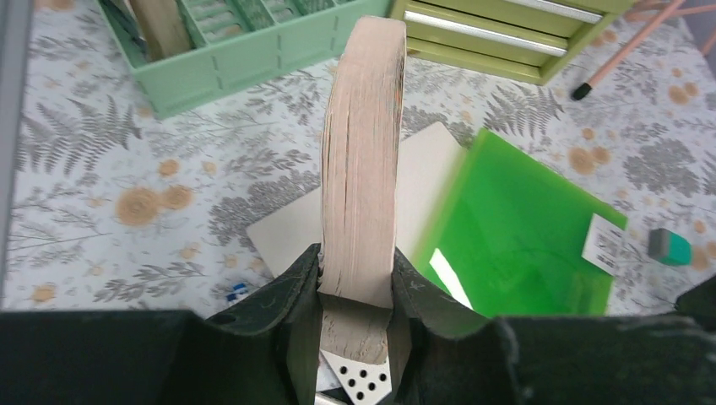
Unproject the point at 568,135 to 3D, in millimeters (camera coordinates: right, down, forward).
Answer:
(327, -111, 564)

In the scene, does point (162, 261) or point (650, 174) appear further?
point (650, 174)

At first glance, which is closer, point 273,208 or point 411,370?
point 411,370

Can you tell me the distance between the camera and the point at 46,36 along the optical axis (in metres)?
0.444

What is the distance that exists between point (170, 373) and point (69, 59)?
0.566 m

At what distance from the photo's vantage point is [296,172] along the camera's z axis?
0.454 m

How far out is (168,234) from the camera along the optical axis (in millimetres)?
402

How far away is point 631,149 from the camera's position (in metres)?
0.582

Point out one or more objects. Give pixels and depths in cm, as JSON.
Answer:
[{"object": "book", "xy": [361, 143], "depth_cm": 12.9}]

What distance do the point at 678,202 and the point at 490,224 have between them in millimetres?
354

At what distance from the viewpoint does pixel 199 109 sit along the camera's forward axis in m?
0.454

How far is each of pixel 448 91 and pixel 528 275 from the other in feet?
0.935

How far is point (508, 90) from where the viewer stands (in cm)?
56.8

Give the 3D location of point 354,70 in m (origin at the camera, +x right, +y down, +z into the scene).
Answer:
(-0.002, -0.053, 0.141)

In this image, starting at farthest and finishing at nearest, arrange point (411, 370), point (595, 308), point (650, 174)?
point (650, 174) → point (595, 308) → point (411, 370)

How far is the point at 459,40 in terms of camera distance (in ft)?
1.719

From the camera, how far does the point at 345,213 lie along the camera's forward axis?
0.404ft

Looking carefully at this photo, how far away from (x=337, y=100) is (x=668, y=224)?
63.8cm
